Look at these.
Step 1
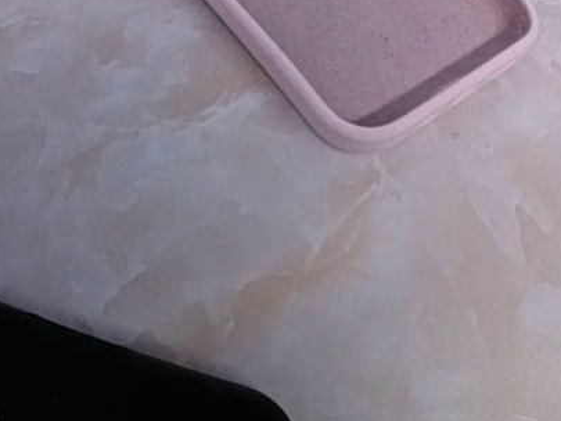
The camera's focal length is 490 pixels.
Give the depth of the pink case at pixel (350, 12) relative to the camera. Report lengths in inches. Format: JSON {"estimate_in": 4.9}
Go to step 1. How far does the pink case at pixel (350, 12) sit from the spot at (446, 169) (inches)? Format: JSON {"estimate_in": 1.9}
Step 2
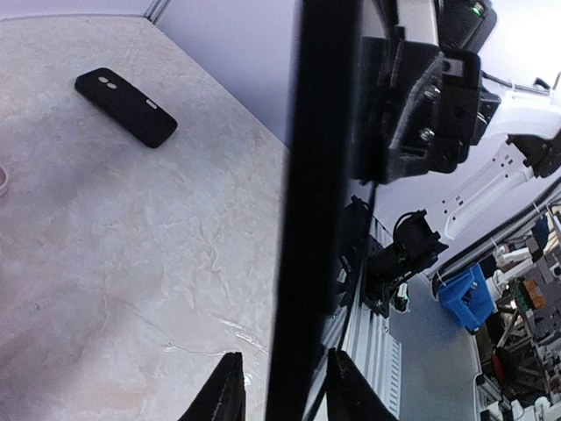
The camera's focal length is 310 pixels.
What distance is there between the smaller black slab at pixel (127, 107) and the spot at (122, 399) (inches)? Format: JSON {"estimate_in": 13.3}
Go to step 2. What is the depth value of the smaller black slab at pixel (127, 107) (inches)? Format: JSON {"estimate_in": 14.1}
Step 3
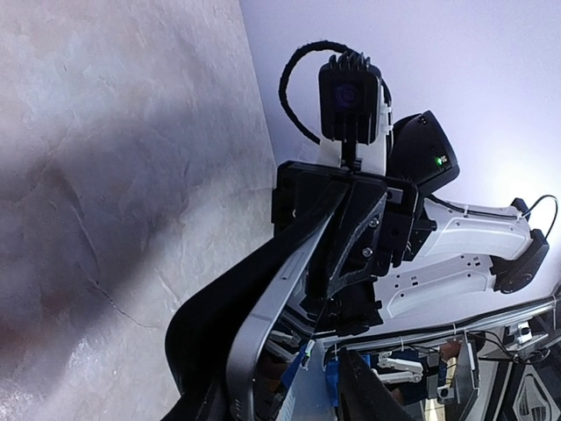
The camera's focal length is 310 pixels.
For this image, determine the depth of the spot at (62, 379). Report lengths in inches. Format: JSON {"estimate_in": 3.9}
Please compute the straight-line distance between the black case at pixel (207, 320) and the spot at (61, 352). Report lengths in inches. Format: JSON {"estimate_in": 3.6}
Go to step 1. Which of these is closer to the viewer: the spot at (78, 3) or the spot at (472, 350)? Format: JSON {"estimate": "spot at (472, 350)"}
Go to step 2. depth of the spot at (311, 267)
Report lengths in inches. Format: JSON {"estimate_in": 2.4}
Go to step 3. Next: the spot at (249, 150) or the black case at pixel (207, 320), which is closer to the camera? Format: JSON {"estimate": "black case at pixel (207, 320)"}
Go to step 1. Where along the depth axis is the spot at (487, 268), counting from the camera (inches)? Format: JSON {"estimate_in": 4.4}
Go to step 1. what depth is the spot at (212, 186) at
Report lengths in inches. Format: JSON {"estimate_in": 4.5}
